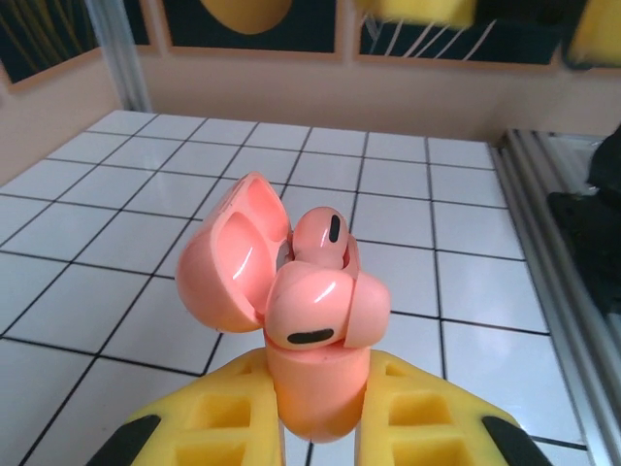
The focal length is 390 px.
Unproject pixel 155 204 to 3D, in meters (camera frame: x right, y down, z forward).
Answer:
(-0.204, -0.041, 0.512)

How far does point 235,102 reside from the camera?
0.757m

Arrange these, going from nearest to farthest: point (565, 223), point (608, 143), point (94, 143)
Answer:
point (608, 143) < point (565, 223) < point (94, 143)

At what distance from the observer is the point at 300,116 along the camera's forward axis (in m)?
0.748

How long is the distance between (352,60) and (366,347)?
686 millimetres

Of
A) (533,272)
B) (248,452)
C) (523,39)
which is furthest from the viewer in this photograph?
(523,39)

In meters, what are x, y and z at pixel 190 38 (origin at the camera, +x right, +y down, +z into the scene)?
(-0.217, -0.361, 0.699)

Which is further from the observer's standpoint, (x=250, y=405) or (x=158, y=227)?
(x=158, y=227)

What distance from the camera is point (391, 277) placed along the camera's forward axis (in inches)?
16.12

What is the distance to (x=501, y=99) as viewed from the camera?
660 mm

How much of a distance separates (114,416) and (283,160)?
0.414 meters

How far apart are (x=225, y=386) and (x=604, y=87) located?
0.786m

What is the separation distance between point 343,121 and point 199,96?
293 mm

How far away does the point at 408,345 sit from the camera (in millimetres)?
346

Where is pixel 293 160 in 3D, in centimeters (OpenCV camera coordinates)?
(-2.4, -11.6, 60.0)

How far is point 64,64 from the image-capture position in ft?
2.053

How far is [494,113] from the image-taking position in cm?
67.5

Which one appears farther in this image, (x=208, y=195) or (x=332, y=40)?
(x=332, y=40)

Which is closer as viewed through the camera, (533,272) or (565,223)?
(533,272)

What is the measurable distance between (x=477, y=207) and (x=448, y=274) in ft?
0.463

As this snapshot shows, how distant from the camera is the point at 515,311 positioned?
0.375 m

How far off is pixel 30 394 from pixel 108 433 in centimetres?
8.1

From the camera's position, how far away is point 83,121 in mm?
682
